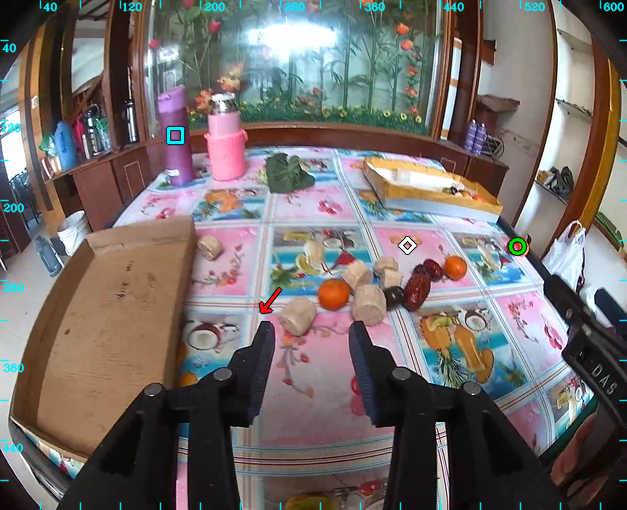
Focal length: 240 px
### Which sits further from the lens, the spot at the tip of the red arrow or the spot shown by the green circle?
The spot shown by the green circle.

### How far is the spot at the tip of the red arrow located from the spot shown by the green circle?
43.5 centimeters.

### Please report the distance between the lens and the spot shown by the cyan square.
39.1 centimeters.

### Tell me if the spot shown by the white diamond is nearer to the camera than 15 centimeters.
No.

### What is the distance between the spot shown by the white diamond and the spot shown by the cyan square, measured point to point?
48.9 centimeters.

